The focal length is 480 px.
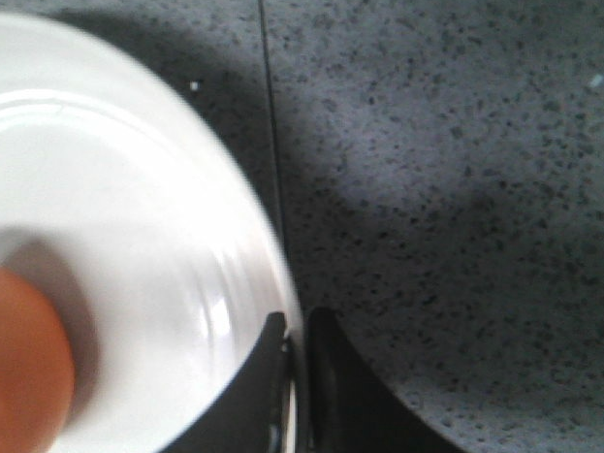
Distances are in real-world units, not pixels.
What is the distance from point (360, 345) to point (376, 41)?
91 millimetres

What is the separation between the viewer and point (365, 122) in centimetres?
14.1

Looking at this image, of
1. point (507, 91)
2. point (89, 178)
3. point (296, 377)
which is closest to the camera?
point (296, 377)

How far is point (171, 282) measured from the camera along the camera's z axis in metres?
0.150

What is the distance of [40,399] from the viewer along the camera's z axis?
13.8cm

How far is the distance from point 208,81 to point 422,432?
0.394 ft

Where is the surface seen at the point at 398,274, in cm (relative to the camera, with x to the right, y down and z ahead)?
(2.9, 1.4, 14.4)

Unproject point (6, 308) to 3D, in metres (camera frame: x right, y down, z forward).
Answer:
(-0.086, 0.024, 0.140)

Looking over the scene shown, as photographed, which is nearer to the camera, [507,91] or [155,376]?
[507,91]

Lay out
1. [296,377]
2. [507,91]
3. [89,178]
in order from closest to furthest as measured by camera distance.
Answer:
[296,377], [507,91], [89,178]

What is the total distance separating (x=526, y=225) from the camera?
13.5 cm

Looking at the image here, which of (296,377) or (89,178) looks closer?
(296,377)

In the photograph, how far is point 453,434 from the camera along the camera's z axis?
14.5cm

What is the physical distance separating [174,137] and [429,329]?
0.095 m

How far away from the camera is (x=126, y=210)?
0.151 metres

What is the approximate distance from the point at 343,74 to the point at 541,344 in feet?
0.316

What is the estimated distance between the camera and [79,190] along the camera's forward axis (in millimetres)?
154

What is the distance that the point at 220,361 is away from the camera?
0.147 meters

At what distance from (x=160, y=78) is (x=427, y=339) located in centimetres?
11.5

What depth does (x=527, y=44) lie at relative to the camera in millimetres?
131

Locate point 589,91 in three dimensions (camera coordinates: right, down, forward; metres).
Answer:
(0.077, -0.036, 0.129)

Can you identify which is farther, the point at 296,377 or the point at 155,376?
the point at 155,376

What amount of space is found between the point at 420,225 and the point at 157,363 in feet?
0.304
